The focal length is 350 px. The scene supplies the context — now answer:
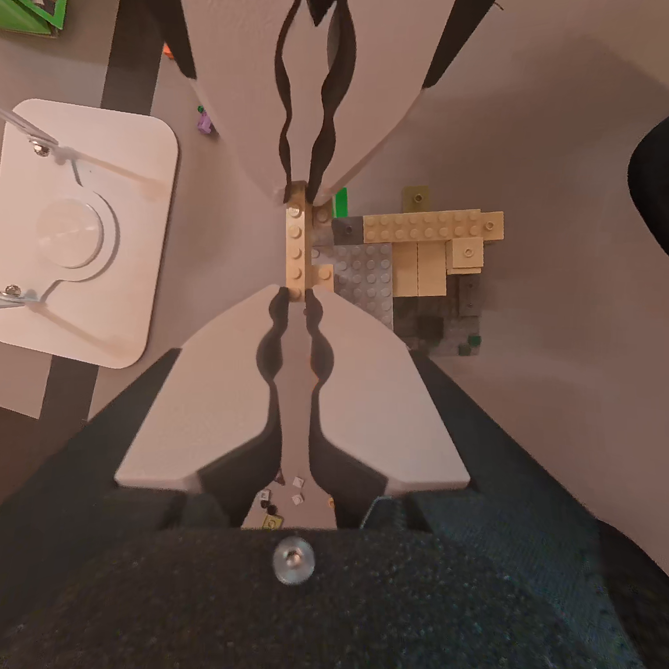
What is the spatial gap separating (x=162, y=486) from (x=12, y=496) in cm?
41.1

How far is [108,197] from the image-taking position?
11.48 inches

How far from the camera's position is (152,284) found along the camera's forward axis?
0.30 m

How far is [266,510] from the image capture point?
0.32 meters

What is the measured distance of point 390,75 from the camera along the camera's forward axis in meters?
0.09

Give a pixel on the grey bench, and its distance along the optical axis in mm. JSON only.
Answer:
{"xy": [562, 420], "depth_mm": 312}

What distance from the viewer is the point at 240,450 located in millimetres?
68

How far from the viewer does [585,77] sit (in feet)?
0.93

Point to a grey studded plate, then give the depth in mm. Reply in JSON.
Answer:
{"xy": [364, 279], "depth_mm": 206}

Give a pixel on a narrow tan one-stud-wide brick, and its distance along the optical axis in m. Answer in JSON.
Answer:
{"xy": [297, 247], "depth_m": 0.138}

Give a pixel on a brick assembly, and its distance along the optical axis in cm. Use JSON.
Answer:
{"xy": [403, 260], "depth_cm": 21.4}

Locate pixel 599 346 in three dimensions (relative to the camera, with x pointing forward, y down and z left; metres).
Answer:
(0.306, 0.008, -0.208)

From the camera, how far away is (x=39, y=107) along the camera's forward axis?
28.3 centimetres

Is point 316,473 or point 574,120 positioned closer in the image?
point 316,473

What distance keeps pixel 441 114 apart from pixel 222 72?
257mm

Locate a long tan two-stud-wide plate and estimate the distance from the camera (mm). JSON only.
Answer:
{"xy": [425, 226], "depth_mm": 203}

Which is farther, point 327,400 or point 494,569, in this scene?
point 327,400

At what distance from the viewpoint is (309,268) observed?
5.75 inches

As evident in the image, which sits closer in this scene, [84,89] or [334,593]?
[334,593]

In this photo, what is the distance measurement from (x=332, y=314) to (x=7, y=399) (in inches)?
15.19

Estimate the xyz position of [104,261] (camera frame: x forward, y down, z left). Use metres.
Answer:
(0.293, -0.065, 0.207)

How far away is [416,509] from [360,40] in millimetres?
105
